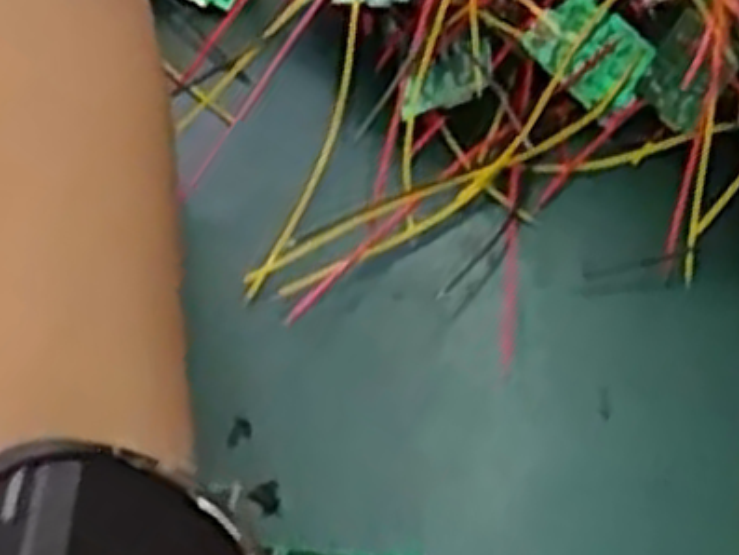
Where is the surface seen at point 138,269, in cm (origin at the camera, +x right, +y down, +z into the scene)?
(-4.1, -0.2, 25.5)

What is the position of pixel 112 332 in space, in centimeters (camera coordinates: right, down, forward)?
(-4.4, 0.9, 24.6)

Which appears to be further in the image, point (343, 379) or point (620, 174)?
point (620, 174)

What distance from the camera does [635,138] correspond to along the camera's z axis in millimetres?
354

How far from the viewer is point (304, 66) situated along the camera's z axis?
14.78 inches

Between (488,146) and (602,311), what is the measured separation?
0.196ft

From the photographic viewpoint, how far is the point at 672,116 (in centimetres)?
35.2

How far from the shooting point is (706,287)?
311mm

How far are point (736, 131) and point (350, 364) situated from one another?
119 mm

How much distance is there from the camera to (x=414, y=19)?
36.2 cm

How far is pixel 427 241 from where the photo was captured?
1.084 feet

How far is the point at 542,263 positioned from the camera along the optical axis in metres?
0.323

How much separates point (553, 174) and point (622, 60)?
41mm

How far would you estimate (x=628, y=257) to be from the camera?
0.325m

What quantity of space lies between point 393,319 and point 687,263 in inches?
2.70

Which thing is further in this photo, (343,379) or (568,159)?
(568,159)

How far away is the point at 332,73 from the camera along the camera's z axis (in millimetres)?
371

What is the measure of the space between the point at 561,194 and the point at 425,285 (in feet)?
0.154

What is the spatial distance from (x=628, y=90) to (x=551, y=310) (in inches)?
3.18

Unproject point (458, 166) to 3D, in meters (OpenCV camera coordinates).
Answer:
(0.022, -0.027, 0.346)
